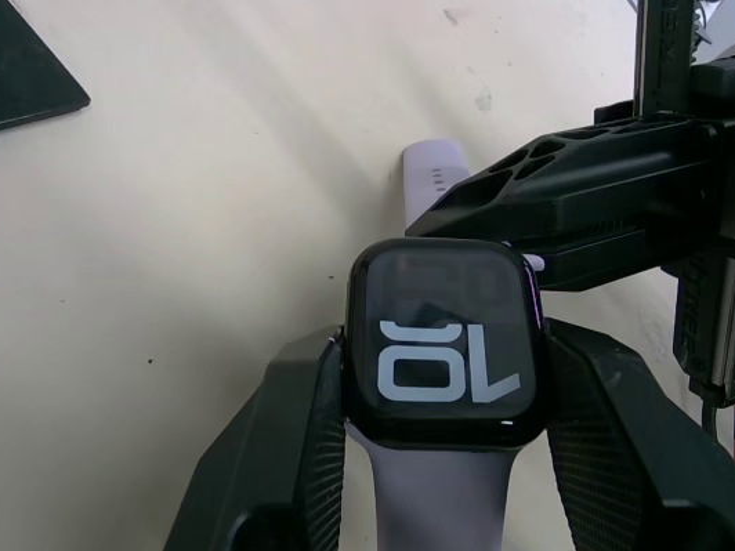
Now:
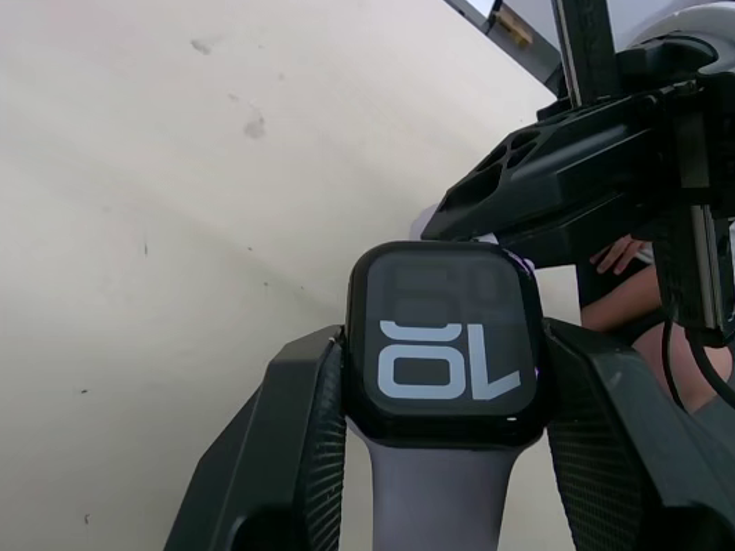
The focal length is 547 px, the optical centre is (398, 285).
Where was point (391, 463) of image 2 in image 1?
on the gripper
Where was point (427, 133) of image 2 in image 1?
hidden
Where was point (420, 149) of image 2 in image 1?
hidden
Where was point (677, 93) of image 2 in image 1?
moved
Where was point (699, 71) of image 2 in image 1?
moved
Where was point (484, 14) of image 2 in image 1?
hidden
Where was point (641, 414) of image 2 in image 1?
on the gripper
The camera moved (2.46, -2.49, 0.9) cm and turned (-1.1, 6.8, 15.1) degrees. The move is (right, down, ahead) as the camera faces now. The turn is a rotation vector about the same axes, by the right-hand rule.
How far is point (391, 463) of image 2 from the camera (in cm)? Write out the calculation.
Same point in image 1: it moves with the camera, so can't triangulate
Estimated depth ≈ 8.8 cm
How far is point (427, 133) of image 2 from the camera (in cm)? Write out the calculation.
Same point in image 1: hidden, so can't triangulate
Estimated depth ≈ 33.3 cm
